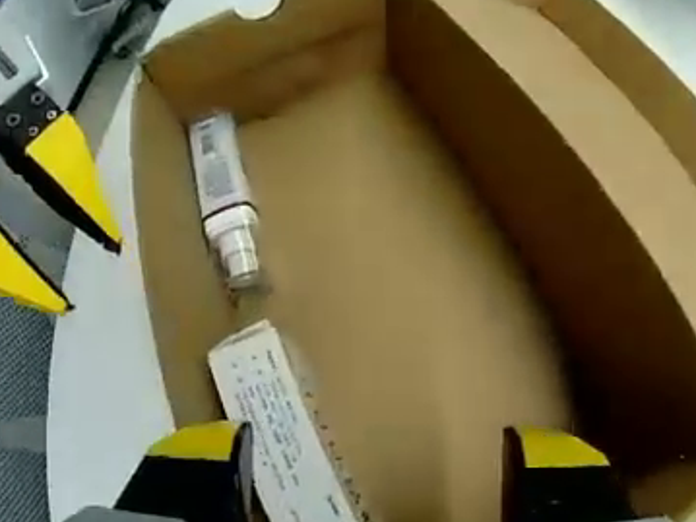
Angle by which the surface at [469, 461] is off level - 1 deg
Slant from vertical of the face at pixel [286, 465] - 90 deg
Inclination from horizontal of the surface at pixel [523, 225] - 88 deg
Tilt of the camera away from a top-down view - 24 deg
